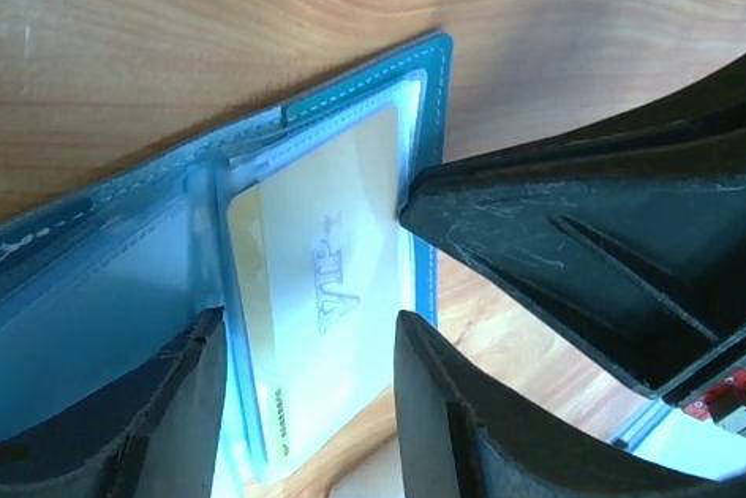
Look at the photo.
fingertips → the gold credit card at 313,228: 0.8 in.
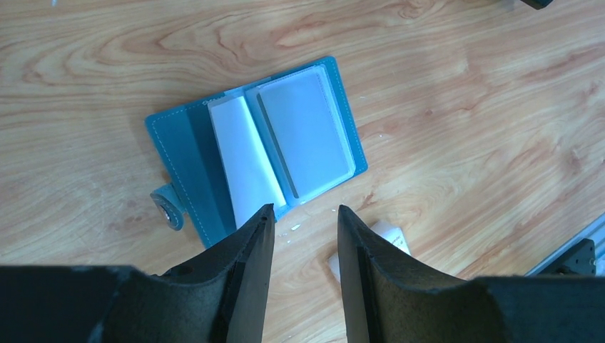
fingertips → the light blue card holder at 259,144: 3.7 in.
